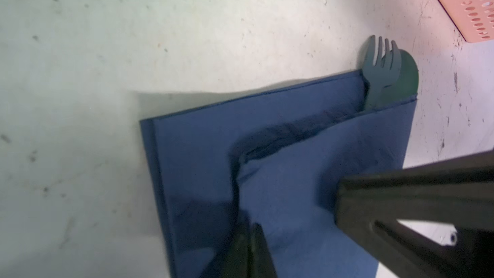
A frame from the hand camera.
### What's the remaining forward stroke to the fork? [cm]
9.4

### how much to nudge the hand left or right for the fork
[cm]
9.6 to the right

### If I want the jaws centered on the fork vertically in the wrist view, how far up or down do I go? [cm]
3.5 up

